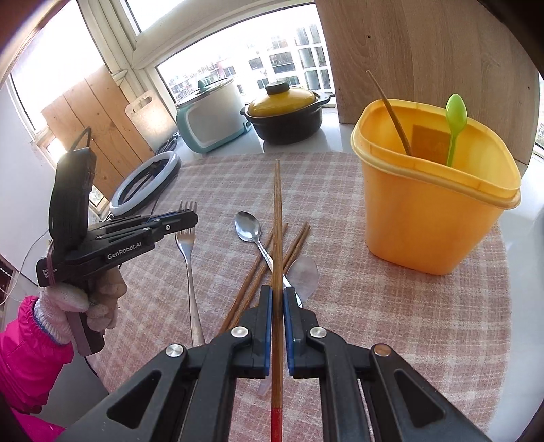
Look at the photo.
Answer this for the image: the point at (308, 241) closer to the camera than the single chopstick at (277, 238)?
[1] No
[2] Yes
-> [1] No
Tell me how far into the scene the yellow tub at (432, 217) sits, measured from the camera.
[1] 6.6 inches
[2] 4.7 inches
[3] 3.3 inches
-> [2] 4.7 inches
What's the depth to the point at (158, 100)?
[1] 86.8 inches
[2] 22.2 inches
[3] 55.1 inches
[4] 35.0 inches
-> [2] 22.2 inches
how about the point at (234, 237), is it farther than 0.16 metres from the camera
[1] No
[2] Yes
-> [2] Yes
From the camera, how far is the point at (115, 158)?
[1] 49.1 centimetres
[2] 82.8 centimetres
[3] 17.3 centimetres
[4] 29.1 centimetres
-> [1] 49.1 centimetres
